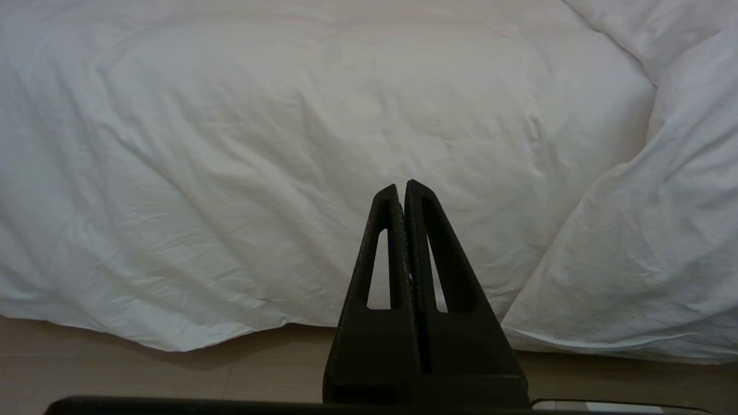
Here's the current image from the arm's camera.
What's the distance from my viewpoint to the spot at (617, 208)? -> approx. 17 in
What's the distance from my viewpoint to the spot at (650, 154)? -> approx. 16 in
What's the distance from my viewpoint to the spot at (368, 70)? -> approx. 20 in
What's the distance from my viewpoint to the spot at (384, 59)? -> approx. 21 in
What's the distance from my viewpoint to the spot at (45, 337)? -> approx. 33 in
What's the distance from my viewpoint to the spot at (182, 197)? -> approx. 20 in
